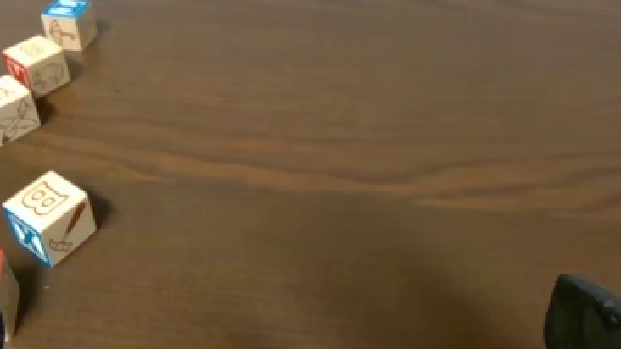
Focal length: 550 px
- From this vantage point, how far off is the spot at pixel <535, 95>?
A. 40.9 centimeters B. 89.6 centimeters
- A
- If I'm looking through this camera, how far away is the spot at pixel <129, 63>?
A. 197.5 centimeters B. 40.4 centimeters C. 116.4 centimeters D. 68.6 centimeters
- B
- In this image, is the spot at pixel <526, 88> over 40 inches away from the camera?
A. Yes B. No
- B
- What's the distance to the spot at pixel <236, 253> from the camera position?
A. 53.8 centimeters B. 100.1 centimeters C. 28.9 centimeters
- C
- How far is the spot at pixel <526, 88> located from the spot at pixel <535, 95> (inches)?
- 0.4 inches
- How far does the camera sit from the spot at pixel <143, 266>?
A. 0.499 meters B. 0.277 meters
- B
